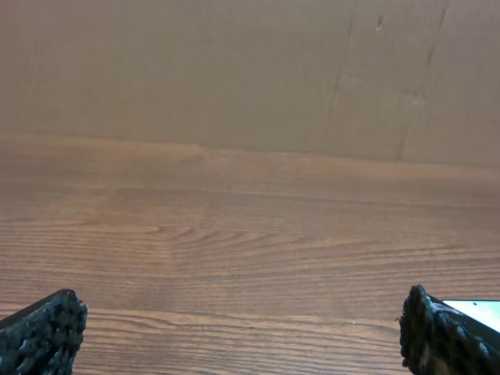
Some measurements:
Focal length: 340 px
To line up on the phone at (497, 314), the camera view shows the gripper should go down.
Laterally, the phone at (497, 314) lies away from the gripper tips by 0.235 meters right.
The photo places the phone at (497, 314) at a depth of 0.313 meters.
